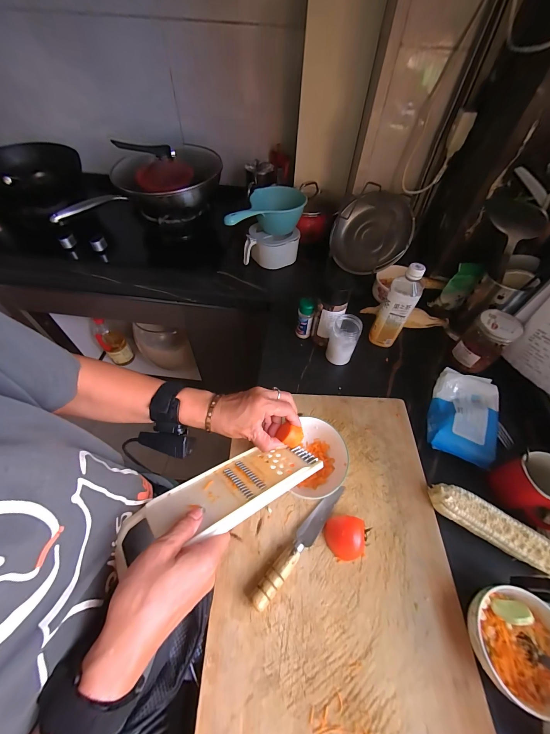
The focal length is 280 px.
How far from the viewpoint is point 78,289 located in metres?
0.827

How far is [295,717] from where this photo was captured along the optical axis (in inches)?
12.49

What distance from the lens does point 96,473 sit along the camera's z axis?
0.256 m

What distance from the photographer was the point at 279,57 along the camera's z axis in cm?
83.9

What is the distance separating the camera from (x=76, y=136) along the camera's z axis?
107.9cm

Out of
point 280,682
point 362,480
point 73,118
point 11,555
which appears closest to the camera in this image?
point 11,555

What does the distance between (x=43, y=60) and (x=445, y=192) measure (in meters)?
1.370

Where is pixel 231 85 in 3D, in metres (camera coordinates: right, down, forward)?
(-0.148, -0.957, 0.939)

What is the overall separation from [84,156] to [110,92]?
292 millimetres

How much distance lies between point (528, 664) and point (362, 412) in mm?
363

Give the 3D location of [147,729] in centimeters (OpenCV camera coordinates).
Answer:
(-14.1, 39.8, 30.4)

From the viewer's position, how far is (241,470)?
354 millimetres

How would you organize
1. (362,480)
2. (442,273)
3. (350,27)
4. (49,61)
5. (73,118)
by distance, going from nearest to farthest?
(362,480) → (442,273) → (350,27) → (49,61) → (73,118)

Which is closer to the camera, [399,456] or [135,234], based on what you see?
[399,456]

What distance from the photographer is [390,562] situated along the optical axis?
405mm

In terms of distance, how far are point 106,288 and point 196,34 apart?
0.777 metres

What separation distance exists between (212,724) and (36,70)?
5.689 ft

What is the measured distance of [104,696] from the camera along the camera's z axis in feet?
0.602

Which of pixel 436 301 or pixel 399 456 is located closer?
pixel 399 456

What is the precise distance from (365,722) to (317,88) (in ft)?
5.146

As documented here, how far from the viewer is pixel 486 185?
1.870 ft

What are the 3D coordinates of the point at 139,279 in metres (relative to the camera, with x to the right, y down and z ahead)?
(-0.385, -0.247, 0.783)
